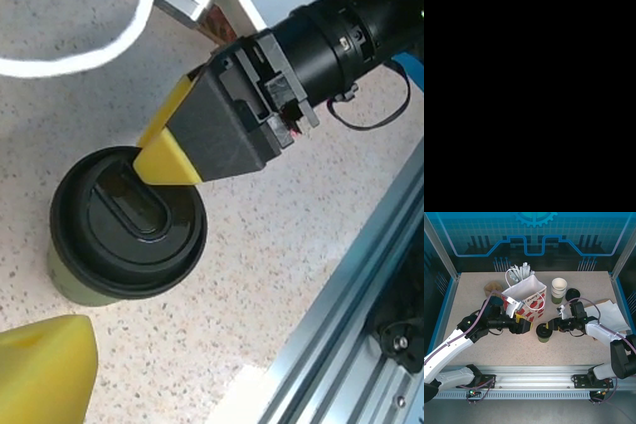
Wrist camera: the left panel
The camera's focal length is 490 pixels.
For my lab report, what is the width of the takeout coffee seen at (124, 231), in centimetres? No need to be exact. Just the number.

8

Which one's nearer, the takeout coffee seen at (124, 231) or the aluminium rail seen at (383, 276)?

takeout coffee

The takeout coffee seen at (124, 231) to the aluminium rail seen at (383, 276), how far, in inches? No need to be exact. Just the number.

13

